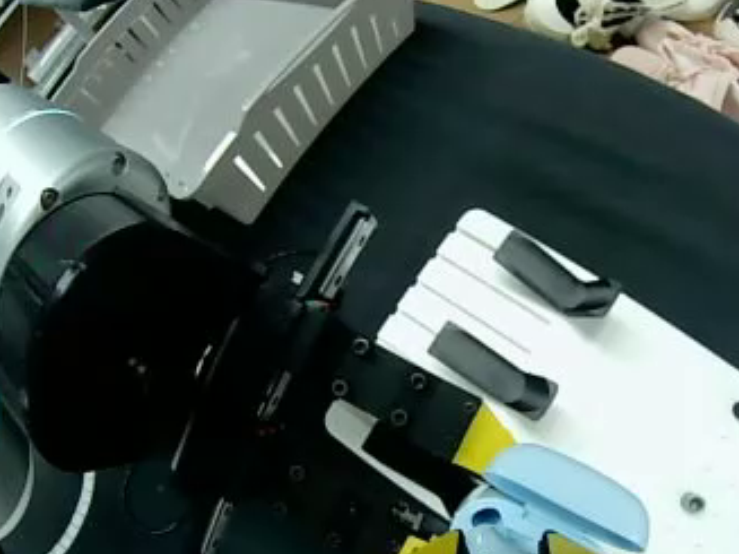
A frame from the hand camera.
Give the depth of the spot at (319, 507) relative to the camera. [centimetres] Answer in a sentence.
The camera sees the spot at (319, 507) at a depth of 13 centimetres.

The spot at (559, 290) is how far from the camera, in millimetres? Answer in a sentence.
The range from the camera to the spot at (559, 290) is 233 millimetres.

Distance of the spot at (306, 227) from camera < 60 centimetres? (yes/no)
Yes

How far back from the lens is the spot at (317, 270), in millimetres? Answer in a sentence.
The z-distance from the camera to the spot at (317, 270) is 150 millimetres.

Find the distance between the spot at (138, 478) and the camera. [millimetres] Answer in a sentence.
The spot at (138, 478) has a depth from the camera of 315 millimetres.

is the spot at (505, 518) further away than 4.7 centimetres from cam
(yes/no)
Yes

